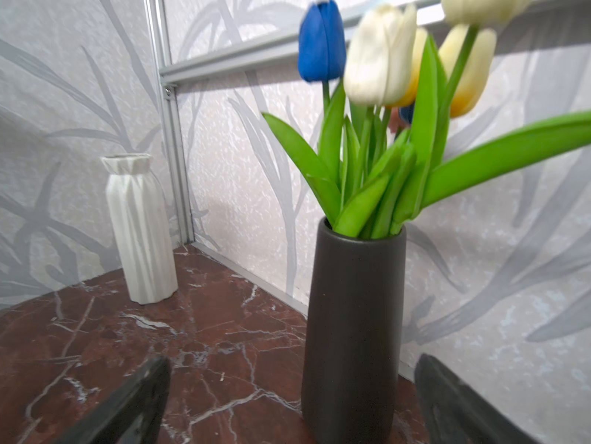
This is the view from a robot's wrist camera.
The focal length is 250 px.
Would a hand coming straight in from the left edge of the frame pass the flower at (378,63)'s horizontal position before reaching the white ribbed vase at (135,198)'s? No.
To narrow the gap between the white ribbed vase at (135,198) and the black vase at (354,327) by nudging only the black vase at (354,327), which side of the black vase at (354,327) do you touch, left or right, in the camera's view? Right.
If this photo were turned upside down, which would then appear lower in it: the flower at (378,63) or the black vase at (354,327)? The flower.
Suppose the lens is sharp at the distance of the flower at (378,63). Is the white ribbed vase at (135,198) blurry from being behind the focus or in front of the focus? Behind the focus.
